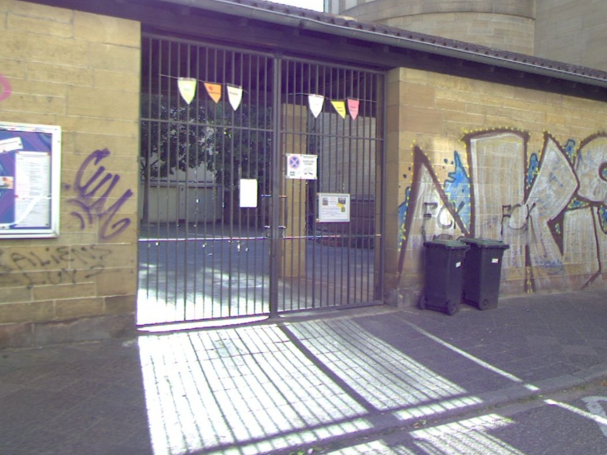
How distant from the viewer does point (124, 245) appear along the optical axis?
5819mm

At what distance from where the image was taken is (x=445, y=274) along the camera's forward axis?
7.55m

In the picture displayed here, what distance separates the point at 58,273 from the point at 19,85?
1.74 metres

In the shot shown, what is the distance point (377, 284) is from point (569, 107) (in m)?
4.69

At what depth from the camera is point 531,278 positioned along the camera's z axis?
9.20 metres

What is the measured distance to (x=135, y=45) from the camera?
5.82m

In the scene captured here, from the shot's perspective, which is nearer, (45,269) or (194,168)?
(45,269)

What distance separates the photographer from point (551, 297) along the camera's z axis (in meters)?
8.56

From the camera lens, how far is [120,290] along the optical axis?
583cm

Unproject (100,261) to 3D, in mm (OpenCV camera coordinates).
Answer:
(-2049, 325, 5734)

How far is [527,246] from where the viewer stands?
9.14 metres

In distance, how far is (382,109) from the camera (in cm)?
776

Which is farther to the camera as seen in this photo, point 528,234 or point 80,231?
point 528,234

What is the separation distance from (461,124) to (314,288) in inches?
127

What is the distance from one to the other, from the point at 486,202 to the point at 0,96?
6562 mm

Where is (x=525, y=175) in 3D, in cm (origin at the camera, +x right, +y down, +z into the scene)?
(353, -80, 902)

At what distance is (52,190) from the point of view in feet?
17.7

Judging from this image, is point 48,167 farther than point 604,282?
No

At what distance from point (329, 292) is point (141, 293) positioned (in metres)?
2.71

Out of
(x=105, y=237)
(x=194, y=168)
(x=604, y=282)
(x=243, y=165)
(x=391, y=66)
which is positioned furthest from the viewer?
(x=194, y=168)

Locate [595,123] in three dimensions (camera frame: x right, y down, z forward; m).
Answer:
(5.11, -1.75, 9.91)

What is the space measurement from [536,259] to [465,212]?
176 centimetres

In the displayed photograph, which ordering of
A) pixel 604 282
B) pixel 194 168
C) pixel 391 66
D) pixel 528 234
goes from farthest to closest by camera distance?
pixel 194 168, pixel 604 282, pixel 528 234, pixel 391 66
